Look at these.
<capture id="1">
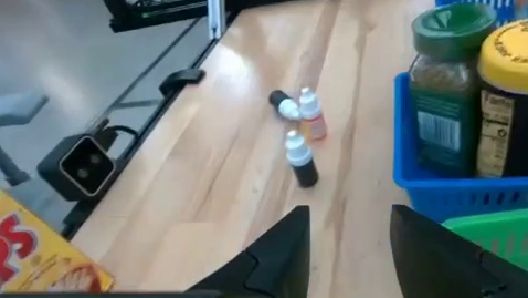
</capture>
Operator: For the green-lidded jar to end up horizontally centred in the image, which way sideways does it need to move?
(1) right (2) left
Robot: 2
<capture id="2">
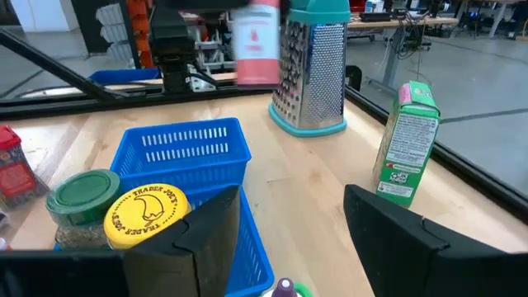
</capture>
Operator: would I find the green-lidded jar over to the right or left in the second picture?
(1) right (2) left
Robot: 2
